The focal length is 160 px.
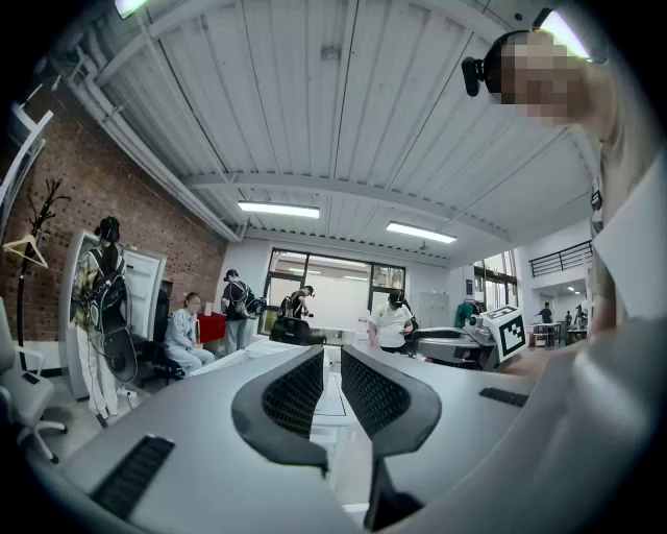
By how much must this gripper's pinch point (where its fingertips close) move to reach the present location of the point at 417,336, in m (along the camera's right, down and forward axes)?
(0.146, 0.071, 0.148)

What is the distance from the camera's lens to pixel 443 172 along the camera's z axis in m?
1.455

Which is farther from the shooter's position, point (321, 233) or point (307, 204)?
point (321, 233)

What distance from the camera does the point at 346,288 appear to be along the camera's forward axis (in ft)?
13.031

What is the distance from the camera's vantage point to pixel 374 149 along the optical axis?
1405mm

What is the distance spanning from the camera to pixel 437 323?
10.444 ft

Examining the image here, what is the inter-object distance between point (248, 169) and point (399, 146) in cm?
192.3

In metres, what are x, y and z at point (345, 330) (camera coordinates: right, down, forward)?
(0.286, 1.509, 3.743)

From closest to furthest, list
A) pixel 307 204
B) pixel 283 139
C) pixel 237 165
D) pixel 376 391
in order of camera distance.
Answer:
1. pixel 376 391
2. pixel 283 139
3. pixel 237 165
4. pixel 307 204

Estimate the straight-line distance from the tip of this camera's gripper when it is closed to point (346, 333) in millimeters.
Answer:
3984

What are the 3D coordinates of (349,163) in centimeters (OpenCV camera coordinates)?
(18.5, -124.6, 163.9)

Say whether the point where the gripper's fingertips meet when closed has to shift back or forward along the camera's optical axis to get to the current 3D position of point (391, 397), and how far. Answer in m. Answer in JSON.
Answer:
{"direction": "back", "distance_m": 0.051}

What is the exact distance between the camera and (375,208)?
241.0 centimetres

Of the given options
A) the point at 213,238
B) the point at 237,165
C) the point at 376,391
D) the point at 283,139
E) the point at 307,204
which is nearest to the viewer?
the point at 376,391

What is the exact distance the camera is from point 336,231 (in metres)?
3.366

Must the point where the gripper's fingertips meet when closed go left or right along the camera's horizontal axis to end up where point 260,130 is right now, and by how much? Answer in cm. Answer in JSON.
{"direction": "left", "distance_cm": 78.5}

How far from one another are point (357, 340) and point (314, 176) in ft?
9.974

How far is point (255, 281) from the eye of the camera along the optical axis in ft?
11.830

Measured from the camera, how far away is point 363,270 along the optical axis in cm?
408.1

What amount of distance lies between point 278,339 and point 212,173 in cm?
256.1

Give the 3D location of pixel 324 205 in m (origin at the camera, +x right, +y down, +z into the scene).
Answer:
(-0.156, -1.069, 2.543)

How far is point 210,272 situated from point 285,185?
108.78 inches

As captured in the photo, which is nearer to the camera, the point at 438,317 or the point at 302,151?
the point at 302,151

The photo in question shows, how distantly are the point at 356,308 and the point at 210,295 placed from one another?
3585 millimetres

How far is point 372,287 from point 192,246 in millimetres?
4117

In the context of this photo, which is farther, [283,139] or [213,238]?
[213,238]

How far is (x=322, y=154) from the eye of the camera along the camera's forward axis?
156.4 centimetres
